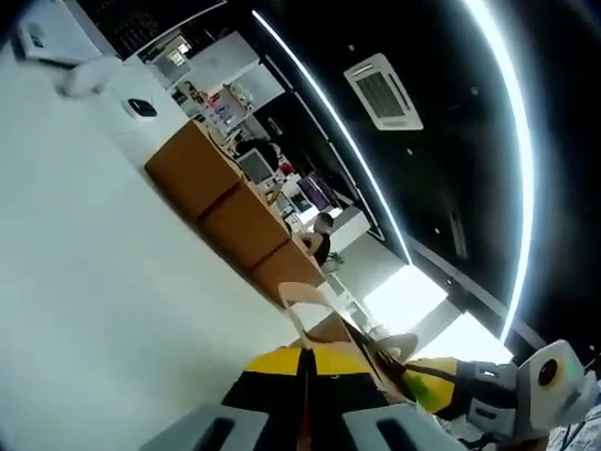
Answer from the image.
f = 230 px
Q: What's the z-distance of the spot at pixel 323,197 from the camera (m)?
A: Approximately 3.455 m.
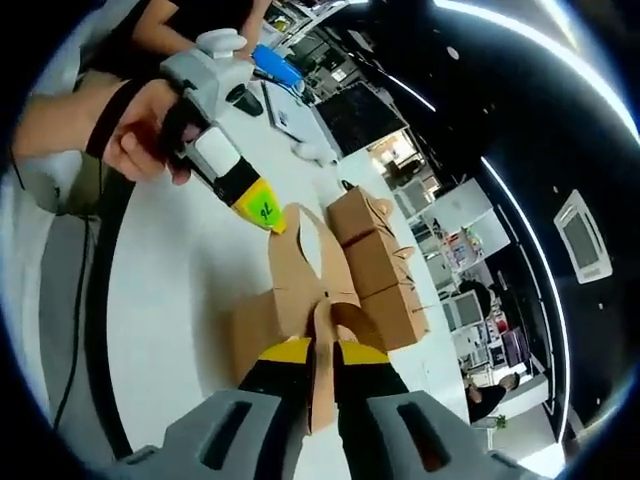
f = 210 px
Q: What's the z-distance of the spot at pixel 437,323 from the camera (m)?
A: Approximately 0.717 m.
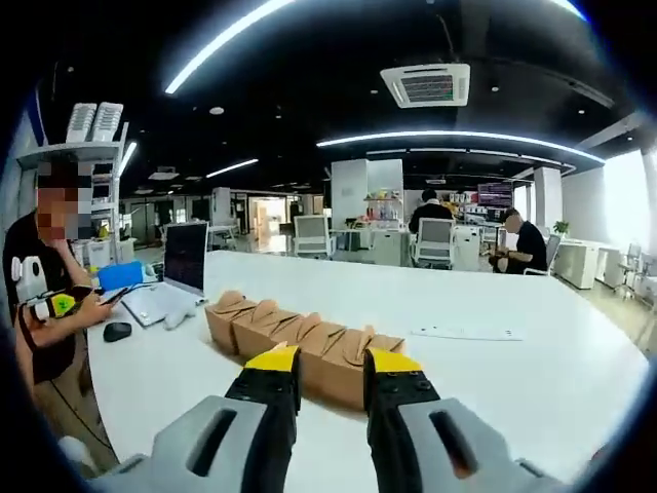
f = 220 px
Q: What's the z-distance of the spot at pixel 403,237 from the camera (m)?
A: Approximately 3.063 m.
